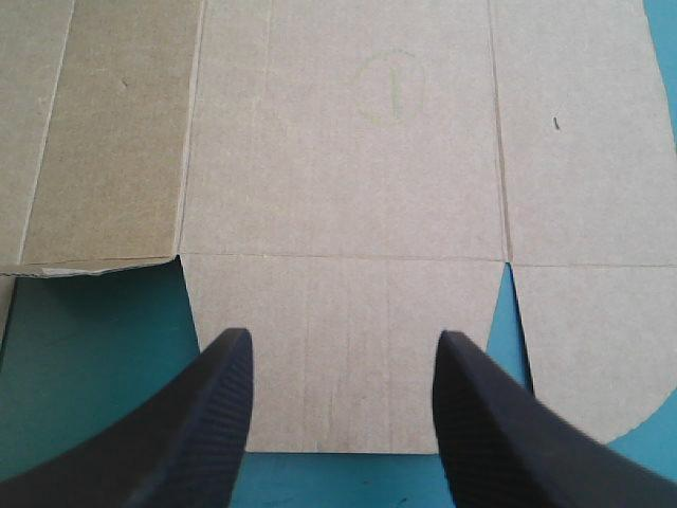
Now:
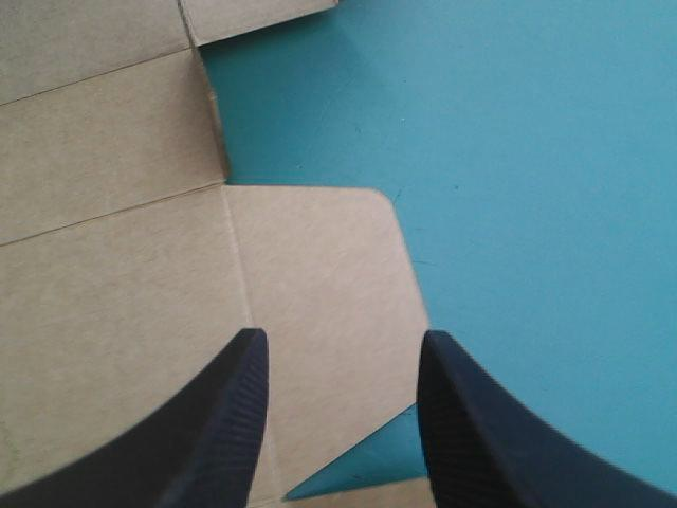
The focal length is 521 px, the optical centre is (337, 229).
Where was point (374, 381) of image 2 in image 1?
[386, 378]
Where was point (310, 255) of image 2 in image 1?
[314, 244]
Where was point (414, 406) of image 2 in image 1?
[430, 405]
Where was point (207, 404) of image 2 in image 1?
on the gripper
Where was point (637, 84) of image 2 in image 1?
[664, 52]
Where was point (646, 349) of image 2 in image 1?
out of view
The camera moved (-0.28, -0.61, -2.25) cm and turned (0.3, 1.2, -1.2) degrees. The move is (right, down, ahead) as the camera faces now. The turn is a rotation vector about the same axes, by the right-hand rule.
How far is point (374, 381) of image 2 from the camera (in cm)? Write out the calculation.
Same point in image 1: (386, 378)
Lens distortion: small
Without the rotation = (386, 378) rotated by (-0.3, -1.2, 1.2) degrees = (372, 382)
Shift in x = 372 - 374 = -2 px, too small to triangulate
Estimated depth ≈ 29.2 cm
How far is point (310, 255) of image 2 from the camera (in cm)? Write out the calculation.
Same point in image 1: (314, 244)
Lens distortion: small
Without the rotation = (314, 244) rotated by (-0.3, -1.2, 1.2) degrees = (303, 246)
Shift in y = 246 - 255 = -9 px, too small to triangulate
Estimated depth ≈ 31.6 cm
